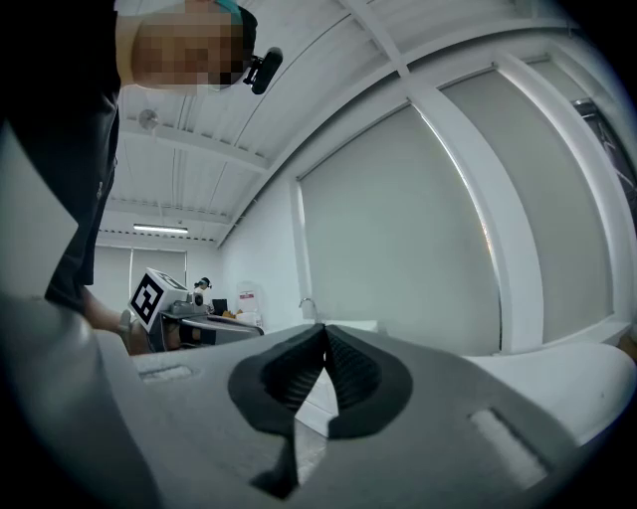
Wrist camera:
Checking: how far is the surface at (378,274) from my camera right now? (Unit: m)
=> Around 1.17 meters
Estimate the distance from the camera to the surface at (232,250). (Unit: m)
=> Around 3.56 meters
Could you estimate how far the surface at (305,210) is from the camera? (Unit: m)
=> Around 1.89 meters
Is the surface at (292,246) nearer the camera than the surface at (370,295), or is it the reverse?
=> The surface at (370,295)
